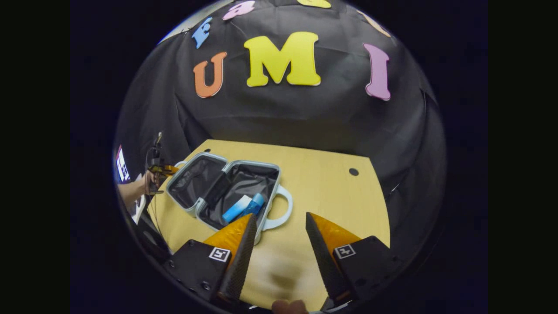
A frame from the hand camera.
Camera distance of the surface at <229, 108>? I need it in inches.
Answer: 29.0 in or so.
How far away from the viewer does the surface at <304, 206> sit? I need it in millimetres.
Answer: I'd say 490 mm.
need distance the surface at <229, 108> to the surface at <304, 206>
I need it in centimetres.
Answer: About 71.4 cm apart.
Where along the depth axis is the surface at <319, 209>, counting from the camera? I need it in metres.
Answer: Approximately 0.474 m.
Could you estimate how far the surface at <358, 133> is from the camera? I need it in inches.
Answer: It's about 25.5 in away.
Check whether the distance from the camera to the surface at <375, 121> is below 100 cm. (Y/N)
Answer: Y.
